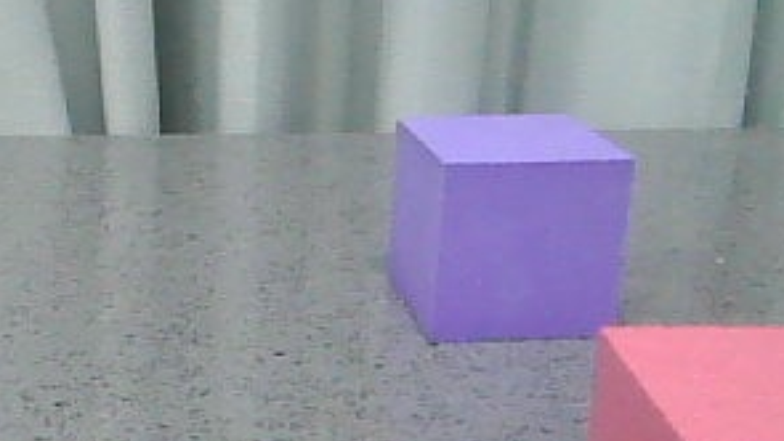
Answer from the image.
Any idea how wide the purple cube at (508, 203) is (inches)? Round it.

3

